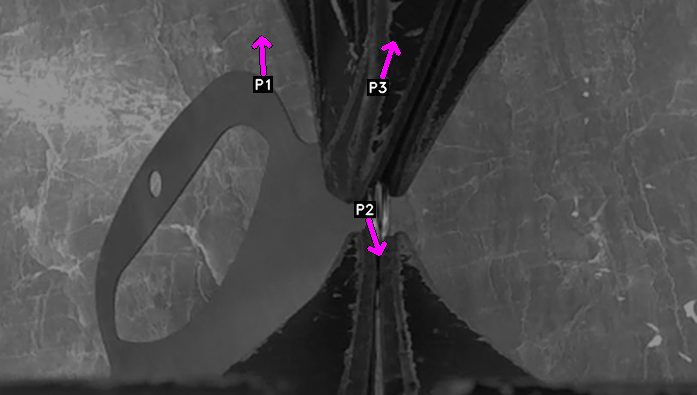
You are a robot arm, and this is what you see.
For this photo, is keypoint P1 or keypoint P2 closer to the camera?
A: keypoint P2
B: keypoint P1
A
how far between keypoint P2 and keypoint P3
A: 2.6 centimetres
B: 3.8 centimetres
B
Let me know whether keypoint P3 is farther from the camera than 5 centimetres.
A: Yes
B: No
A
